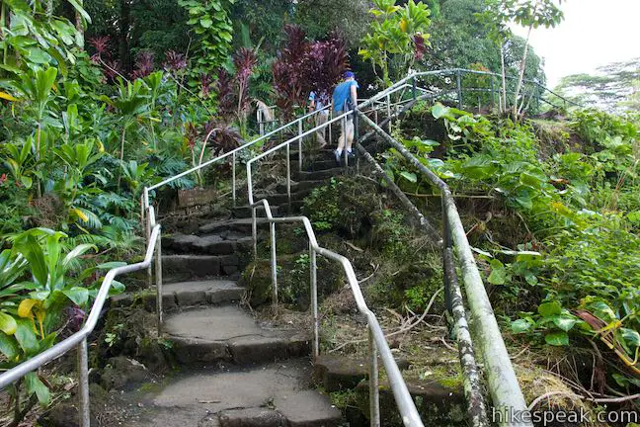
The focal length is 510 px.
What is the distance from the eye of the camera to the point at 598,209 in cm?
514

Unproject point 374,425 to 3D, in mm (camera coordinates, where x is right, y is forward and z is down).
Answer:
(209, 1931, 807)

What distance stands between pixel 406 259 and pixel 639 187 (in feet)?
12.0

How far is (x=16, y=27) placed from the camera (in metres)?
4.02

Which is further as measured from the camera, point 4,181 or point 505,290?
point 4,181

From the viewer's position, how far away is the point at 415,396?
7.74ft

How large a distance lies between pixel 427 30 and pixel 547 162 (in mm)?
10228

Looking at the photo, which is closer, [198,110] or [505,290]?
[505,290]

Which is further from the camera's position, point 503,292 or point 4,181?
point 4,181

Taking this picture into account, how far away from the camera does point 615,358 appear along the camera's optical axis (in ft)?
8.73

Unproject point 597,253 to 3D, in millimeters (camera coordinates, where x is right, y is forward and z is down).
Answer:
(1754, 3207, 253)

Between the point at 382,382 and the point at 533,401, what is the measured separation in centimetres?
69

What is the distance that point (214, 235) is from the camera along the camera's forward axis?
18.2ft

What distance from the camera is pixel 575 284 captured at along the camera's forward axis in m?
2.95

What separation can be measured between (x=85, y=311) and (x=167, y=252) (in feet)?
4.80

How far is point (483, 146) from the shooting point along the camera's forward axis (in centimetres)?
505

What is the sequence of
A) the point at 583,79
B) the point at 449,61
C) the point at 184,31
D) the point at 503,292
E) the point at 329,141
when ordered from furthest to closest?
1. the point at 583,79
2. the point at 449,61
3. the point at 184,31
4. the point at 329,141
5. the point at 503,292

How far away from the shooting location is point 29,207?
475 cm

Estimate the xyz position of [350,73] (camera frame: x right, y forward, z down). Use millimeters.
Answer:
(413, 6945, -1916)

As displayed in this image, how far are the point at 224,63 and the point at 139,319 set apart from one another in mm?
7288

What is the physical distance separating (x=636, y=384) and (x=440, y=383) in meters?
0.99

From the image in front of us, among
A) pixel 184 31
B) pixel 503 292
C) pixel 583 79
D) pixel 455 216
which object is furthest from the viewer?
pixel 583 79

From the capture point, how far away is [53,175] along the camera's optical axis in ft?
17.2
